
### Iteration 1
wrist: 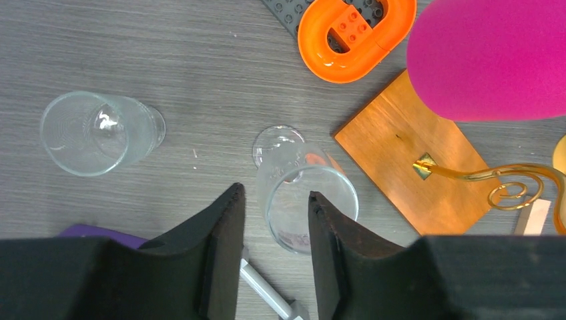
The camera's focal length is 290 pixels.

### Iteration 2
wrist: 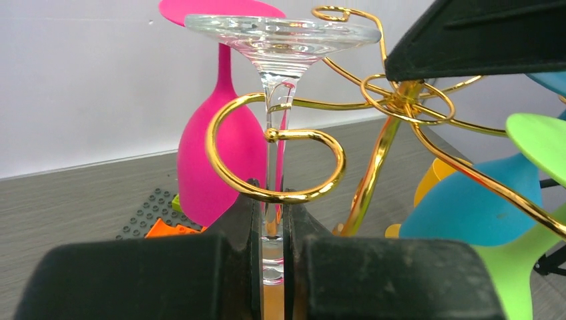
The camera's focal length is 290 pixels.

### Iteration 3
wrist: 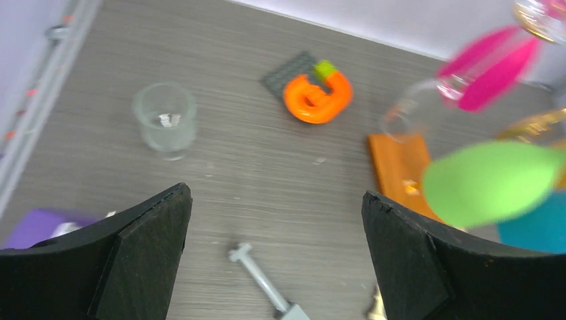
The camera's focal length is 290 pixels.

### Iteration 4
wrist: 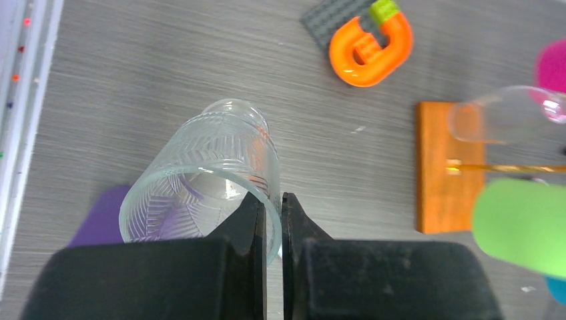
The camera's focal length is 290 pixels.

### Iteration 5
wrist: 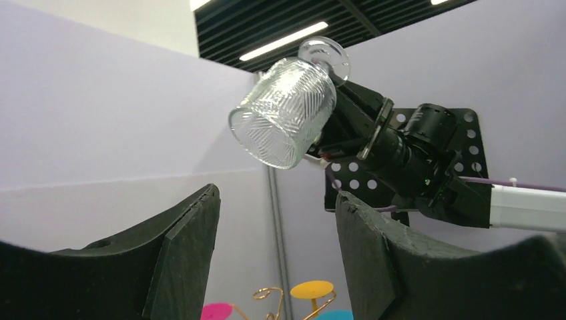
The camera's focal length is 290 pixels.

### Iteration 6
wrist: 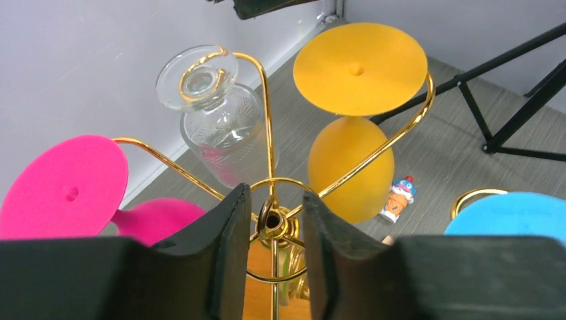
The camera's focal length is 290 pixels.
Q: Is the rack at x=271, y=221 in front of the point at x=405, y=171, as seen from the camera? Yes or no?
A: yes
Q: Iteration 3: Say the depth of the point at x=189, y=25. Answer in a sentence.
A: As far as I can tell, the point at x=189, y=25 is 0.542 m from the camera.
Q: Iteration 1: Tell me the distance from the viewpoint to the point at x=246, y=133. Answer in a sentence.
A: The point at x=246, y=133 has a depth from the camera of 0.349 m.
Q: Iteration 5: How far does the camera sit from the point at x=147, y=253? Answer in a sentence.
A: The distance between the lens and the point at x=147, y=253 is 0.070 m.
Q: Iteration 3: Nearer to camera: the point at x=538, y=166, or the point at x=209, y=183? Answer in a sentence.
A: Of the point at x=538, y=166 and the point at x=209, y=183, the one in front from the camera's view is the point at x=538, y=166.
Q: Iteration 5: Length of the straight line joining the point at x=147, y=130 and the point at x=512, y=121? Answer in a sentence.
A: The distance from the point at x=147, y=130 to the point at x=512, y=121 is 0.905 m.
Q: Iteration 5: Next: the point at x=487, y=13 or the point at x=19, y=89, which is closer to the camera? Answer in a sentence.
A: Between the point at x=19, y=89 and the point at x=487, y=13, the nearer to the camera turns out to be the point at x=19, y=89.
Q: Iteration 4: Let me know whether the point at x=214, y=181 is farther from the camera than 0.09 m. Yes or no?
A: yes
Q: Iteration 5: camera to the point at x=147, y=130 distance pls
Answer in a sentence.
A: The estimated depth of the point at x=147, y=130 from the camera is 0.736 m.
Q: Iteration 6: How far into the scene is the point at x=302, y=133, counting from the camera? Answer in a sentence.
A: The point at x=302, y=133 appears at a camera distance of 0.565 m.
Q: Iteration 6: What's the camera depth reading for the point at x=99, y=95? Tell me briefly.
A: The point at x=99, y=95 sits 0.422 m from the camera.
